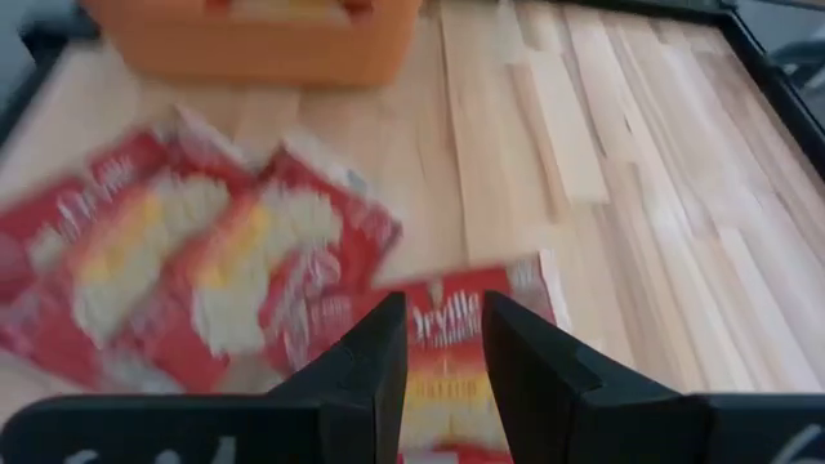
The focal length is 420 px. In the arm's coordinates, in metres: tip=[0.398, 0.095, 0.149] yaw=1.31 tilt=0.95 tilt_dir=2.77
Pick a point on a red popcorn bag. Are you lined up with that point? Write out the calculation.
Red popcorn bag: at (61, 322)
Going straight down, the gripper lands at: (385, 415)
Error right in the picture ≈ -0.184 m
Error up in the picture ≈ 0.040 m
Picture right, in the arm's axes = (cos(yaw), sin(yaw)) = (cos(1.31), sin(1.31)) = (0.258, 0.966)
Picture up, in the arm's axes = (-sin(yaw), cos(yaw)) = (-0.966, 0.258)
Move = error right · picture right + error up · picture up = -0.184 · (0.258, 0.966) + 0.040 · (-0.966, 0.258) = (-0.086, -0.167) m
Goal = tip + move = (0.398, 0.095) + (-0.086, -0.167) = (0.312, -0.072) m
Distance to move = √((-0.086)² + (-0.167)²) = 0.188 m
Lined up (within 0.02 m)? 0.188 ≥ 0.02, so no
